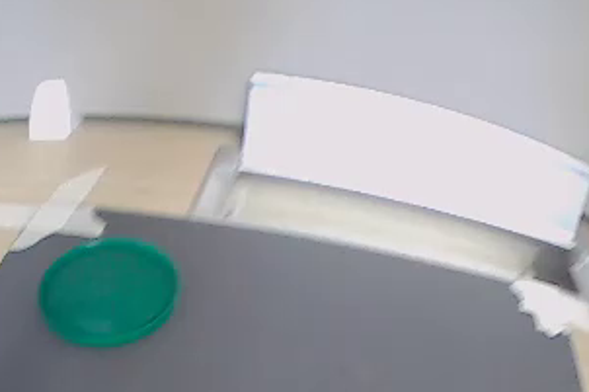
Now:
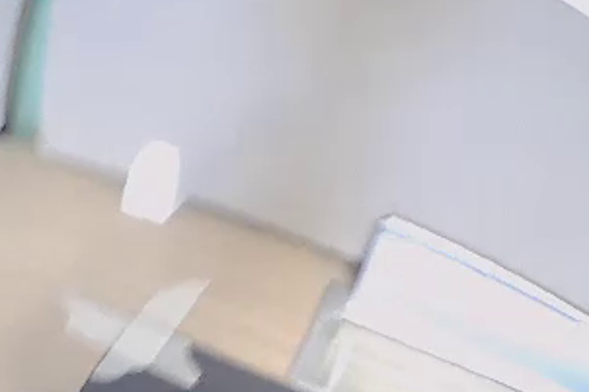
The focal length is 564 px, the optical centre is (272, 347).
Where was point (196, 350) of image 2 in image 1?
[100, 210]
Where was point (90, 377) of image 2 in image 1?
[8, 250]
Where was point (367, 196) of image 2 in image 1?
[238, 63]
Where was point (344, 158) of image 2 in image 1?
[211, 38]
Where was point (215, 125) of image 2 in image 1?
[100, 44]
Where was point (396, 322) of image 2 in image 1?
[291, 166]
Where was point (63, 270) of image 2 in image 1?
out of view
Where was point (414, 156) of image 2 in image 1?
[271, 19]
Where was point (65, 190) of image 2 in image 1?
out of view
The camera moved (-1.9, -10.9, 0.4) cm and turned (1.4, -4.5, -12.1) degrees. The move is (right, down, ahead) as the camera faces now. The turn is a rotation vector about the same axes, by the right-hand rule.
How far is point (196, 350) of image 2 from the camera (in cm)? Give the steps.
Same point in image 1: (100, 210)
Lens distortion: too large to triangulate
Depth by eye ≈ 37.2 cm
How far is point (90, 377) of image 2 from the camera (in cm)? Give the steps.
Same point in image 1: (8, 250)
Lens distortion: too large to triangulate
Depth by eye ≈ 34.1 cm
